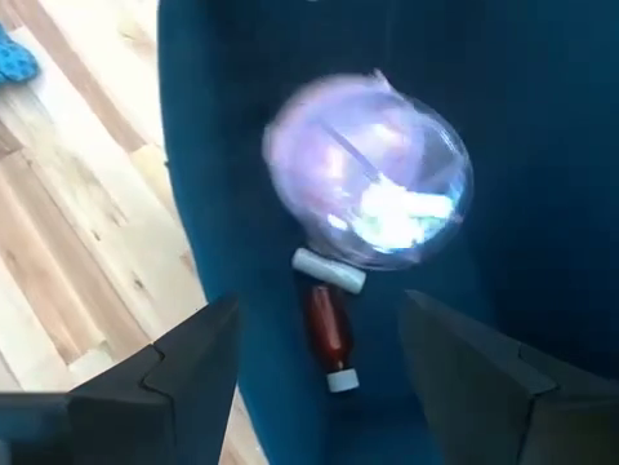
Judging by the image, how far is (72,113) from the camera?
516 mm

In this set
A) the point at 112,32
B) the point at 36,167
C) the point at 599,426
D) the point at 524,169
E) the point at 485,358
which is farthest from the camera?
the point at 112,32

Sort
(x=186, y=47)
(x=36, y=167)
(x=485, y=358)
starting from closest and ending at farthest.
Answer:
(x=485, y=358)
(x=186, y=47)
(x=36, y=167)

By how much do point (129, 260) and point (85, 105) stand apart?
226 millimetres

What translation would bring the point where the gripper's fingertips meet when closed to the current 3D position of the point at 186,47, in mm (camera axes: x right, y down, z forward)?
(-87, -145, 170)

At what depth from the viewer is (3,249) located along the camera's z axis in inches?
17.20

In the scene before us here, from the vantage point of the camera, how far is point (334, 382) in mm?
402

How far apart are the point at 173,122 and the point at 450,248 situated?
34.1 centimetres

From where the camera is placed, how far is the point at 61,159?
0.489 m

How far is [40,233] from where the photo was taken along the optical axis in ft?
1.476

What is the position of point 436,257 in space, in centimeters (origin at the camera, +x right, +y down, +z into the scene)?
(13.9, 2.8, 47.3)

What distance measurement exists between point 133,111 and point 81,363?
1.032ft

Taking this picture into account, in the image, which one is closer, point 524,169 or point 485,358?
point 485,358

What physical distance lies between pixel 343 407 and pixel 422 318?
13.88 inches

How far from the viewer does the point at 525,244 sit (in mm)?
399

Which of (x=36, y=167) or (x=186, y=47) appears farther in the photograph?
(x=36, y=167)

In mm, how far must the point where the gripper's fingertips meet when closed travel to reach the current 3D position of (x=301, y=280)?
344

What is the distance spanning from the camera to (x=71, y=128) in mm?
507

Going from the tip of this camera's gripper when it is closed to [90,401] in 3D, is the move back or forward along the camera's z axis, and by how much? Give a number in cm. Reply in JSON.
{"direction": "back", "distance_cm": 7.2}

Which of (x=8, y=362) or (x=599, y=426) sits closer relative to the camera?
(x=599, y=426)

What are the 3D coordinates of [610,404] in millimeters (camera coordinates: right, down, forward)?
(33, 19, 48)

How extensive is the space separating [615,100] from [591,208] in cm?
7.9

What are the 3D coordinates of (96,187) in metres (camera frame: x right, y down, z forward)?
(-0.254, -0.053, 0.481)

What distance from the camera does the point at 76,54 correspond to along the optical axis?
55.2 cm

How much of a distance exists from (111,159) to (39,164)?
8.5 centimetres

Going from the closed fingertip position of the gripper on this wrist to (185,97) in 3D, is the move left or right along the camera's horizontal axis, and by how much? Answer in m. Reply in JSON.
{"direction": "left", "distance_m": 0.084}

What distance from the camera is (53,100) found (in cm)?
51.9
